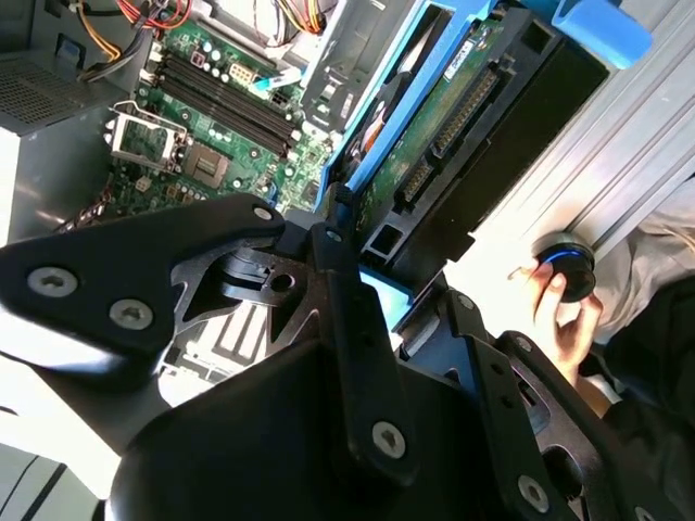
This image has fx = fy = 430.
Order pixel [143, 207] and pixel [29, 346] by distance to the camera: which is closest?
pixel [29, 346]
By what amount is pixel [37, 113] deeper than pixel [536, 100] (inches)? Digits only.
8.6
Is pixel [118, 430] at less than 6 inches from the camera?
yep
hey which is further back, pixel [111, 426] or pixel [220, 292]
pixel [220, 292]
